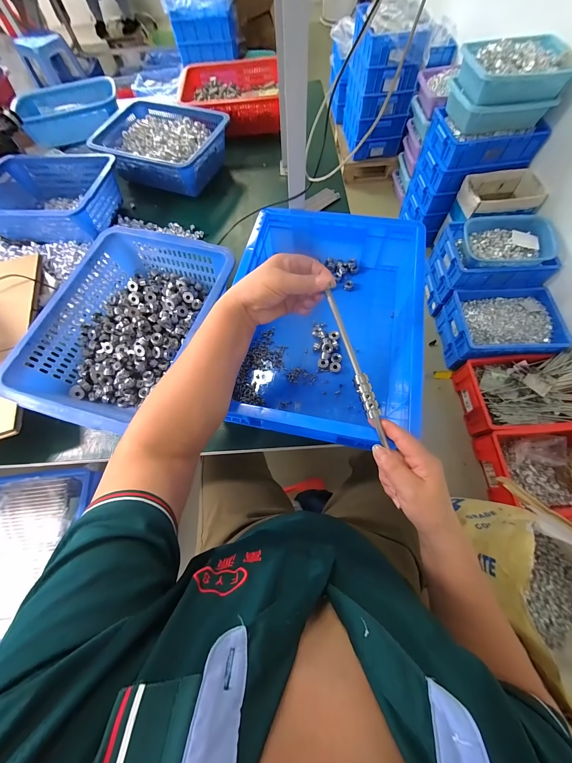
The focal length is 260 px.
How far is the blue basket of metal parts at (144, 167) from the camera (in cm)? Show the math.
Opposite edges: (89, 137), (223, 163)
Real size ≈ 36.0 cm
Size in the image = √((223 − 89)² + (163 − 137)²) = 136 px
Depth = focal length × real size ÷ size in the image = 260 × 36.0 ÷ 136 = 68.8 cm
